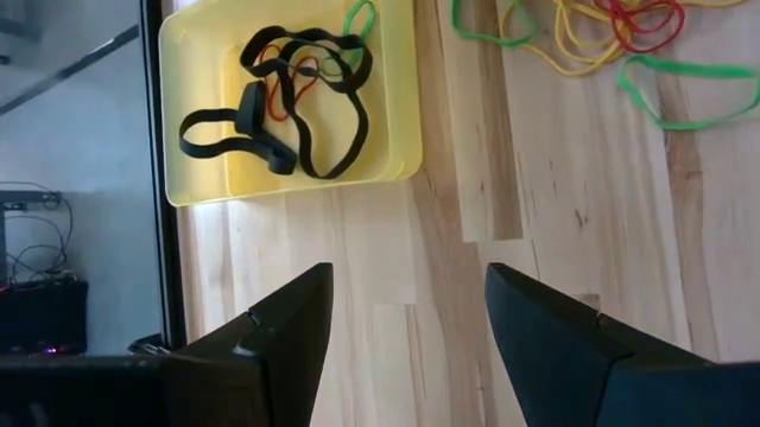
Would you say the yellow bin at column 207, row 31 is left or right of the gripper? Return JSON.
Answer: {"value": "left"}
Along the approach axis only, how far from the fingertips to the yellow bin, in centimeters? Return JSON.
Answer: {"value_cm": 34.2}
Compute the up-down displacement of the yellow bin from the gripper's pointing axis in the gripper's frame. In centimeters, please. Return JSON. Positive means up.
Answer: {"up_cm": 10.1}
